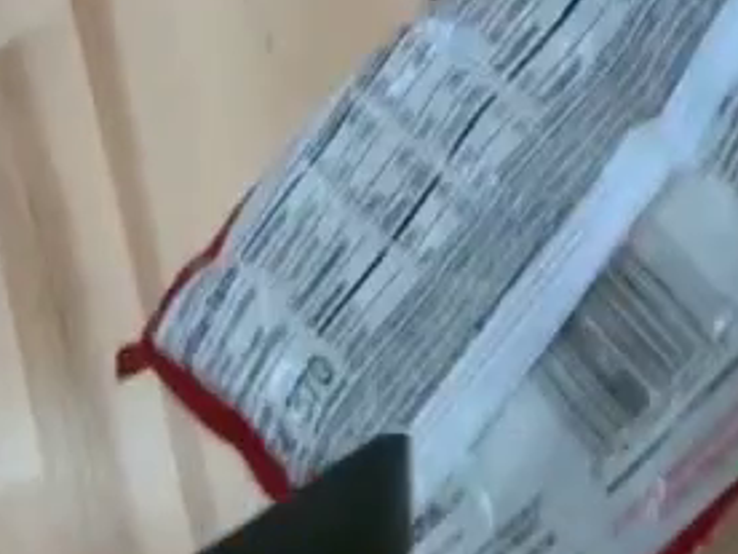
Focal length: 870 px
Prompt: Find the distance between the spot at pixel (116,330) and the camera. Roughly is fine. Spell it out.
Response: twenty-three centimetres

Prompt: Let me know the depth of the spot at pixel (44,496). Roughly is fine. Spell it out.
Response: twenty-four centimetres

Prompt: In this picture, how far from the camera is the spot at pixel (151,215)? Roughly is fine. Spell it out.
Response: twenty-two centimetres

Prompt: When you look at this photo, can you tell me which of the two, the spot at pixel (1,132) or the spot at pixel (383,450), is positioned farther away from the camera that took it?
Response: the spot at pixel (1,132)

Prompt: How much distance separates the camera from the spot at pixel (116,477)? Roughly is fine. Spell it out.
Response: twenty-three centimetres

Prompt: What is the direct line distance between the spot at pixel (84,36) and the spot at pixel (44,496)? Roughly is fine. Spell it out.
Response: twelve centimetres

